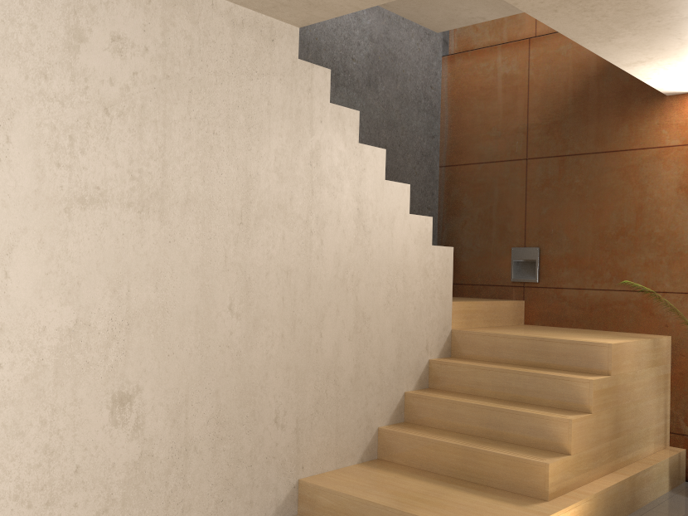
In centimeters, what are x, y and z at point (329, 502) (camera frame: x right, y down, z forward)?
(-7, 121, 365)

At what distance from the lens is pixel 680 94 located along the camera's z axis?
16.2 ft

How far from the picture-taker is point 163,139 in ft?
10.3

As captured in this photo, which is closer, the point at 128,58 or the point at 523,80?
the point at 128,58

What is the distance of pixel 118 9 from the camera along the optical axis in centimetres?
297

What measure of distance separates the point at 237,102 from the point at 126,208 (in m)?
0.80

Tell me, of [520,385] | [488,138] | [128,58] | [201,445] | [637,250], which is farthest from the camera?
[488,138]

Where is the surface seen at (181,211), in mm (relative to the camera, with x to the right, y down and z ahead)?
(-719, -207, 3217)

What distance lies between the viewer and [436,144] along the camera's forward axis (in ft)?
20.1

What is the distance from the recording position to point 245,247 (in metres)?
3.50

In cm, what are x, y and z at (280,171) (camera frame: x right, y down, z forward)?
(-32, -43, 367)

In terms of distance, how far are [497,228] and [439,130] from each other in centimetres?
100

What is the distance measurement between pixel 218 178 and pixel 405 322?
1.65m

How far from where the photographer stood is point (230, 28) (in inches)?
135

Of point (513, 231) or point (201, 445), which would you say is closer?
point (201, 445)

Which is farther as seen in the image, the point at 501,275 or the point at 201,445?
the point at 501,275

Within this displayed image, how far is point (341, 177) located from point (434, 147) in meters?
2.27

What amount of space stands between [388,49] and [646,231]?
2292 millimetres

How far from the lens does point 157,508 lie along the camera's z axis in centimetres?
314

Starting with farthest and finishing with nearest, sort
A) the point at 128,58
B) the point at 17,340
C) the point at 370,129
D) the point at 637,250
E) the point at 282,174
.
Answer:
the point at 370,129, the point at 637,250, the point at 282,174, the point at 128,58, the point at 17,340

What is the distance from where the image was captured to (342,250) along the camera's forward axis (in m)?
4.03

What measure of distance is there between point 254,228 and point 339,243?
2.06 ft

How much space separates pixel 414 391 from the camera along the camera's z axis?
14.7 feet
